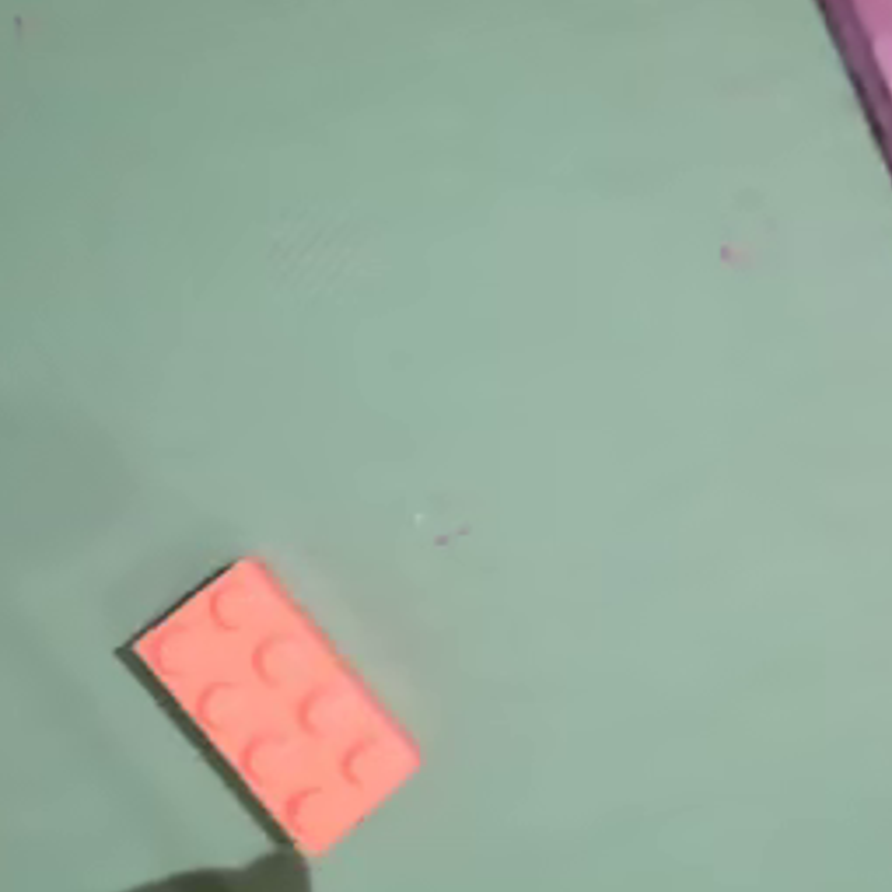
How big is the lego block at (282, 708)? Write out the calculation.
True size ~ 3.5 cm
Opposite edges: (190, 600), (369, 811)
Apparent size = sqrt((369 - 190)**2 + (811 - 600)**2) = 277 px
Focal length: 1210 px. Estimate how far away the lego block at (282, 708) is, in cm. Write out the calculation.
Distance from the camera = focal length * true size / apparent size = 1210 * 3.5 / 277 = 15.3 cm
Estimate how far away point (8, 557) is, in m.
0.158
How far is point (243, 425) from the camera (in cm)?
16.4
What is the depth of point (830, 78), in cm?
17.7
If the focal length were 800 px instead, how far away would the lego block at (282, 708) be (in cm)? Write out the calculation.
Distance from the camera = focal length * true size / apparent size = 800 * 3.5 / 277 = 10.1 cm
